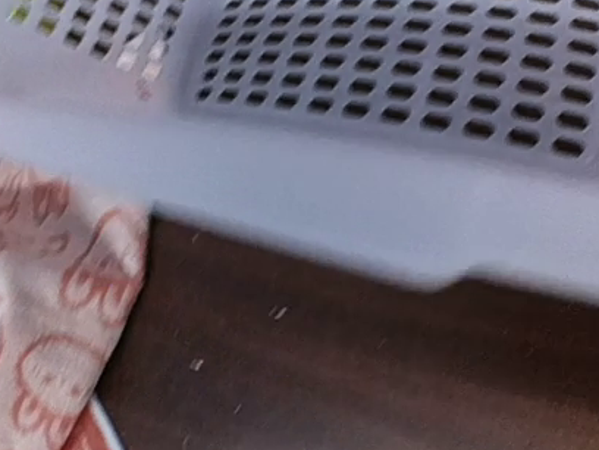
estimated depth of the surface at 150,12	21.2 cm
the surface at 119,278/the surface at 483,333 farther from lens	the surface at 119,278
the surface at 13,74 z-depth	16.8 cm
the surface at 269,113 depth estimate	20.2 cm
